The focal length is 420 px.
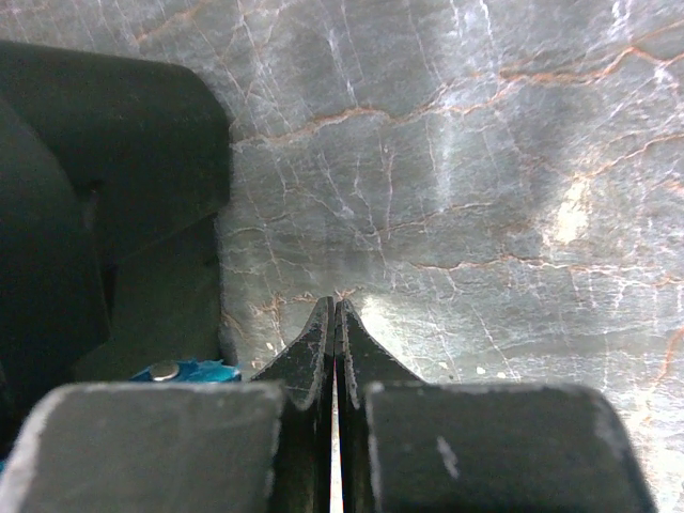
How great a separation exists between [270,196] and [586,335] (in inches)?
4.71

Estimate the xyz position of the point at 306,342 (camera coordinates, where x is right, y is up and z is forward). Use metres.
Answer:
(-0.008, -0.020, 0.101)

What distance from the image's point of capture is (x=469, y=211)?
134 mm

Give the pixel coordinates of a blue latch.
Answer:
(182, 373)

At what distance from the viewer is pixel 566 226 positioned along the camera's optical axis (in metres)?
0.125

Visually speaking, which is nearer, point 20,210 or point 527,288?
point 20,210

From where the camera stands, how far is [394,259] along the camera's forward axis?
150mm

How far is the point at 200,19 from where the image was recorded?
14.4 cm

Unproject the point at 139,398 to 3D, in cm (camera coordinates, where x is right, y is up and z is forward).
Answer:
(-1.7, -1.2, 3.4)

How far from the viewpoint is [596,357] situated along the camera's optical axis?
0.447 feet

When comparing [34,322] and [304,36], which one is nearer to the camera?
[34,322]

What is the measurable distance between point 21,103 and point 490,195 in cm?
11.9

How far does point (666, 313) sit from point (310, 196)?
0.391 feet

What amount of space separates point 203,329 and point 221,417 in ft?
0.492

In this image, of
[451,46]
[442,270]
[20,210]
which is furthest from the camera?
[442,270]

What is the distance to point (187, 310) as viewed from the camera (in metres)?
0.156

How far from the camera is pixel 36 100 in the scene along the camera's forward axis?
8.1 cm

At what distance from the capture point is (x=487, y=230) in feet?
0.441
